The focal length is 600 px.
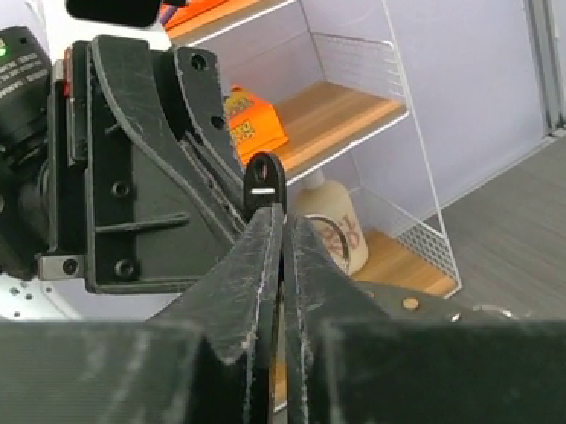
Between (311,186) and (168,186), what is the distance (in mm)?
564

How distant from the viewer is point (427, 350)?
1.37 inches

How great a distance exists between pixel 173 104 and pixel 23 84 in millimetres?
104

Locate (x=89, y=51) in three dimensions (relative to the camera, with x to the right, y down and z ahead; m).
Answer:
(-0.076, -0.063, 0.231)

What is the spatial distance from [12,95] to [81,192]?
0.296 ft

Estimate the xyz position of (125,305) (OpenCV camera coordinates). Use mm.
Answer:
(-212, 125, 823)

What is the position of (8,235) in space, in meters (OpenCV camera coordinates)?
(-0.152, 0.013, 0.334)

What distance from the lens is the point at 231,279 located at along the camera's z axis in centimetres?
10.2

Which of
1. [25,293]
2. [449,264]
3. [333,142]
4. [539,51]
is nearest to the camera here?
[25,293]

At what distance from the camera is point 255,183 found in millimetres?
182

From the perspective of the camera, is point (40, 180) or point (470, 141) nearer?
point (40, 180)

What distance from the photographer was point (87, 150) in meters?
0.232

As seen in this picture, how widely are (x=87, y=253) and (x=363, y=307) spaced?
0.165 metres

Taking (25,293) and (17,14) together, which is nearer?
(25,293)

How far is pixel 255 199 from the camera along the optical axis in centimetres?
18.3

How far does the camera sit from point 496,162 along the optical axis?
99.7 centimetres

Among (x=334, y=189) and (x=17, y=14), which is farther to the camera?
(x=334, y=189)

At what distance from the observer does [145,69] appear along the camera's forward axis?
0.233 metres

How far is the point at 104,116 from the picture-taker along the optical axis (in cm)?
23.1

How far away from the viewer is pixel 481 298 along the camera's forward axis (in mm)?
711

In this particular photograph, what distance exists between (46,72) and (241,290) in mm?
247

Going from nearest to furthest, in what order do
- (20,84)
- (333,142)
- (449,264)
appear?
(20,84)
(333,142)
(449,264)

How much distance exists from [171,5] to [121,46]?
0.057 meters
